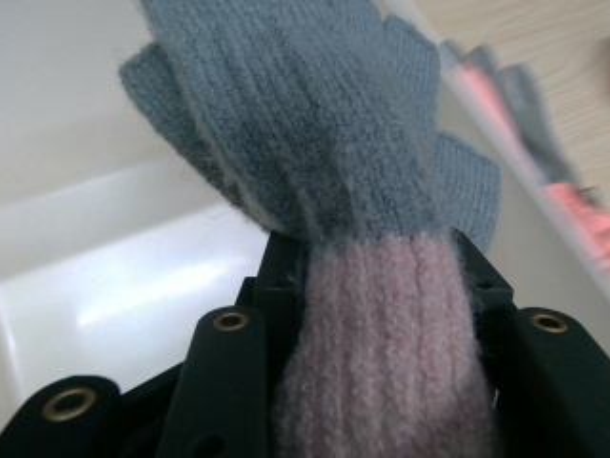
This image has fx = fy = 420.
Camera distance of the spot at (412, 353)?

approx. 3 in

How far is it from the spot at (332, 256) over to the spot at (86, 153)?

approx. 9 in

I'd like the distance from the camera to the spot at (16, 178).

approx. 10 in

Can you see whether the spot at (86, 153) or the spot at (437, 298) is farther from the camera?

the spot at (86, 153)

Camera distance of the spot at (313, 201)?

approx. 4 in

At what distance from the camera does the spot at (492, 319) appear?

approx. 3 in

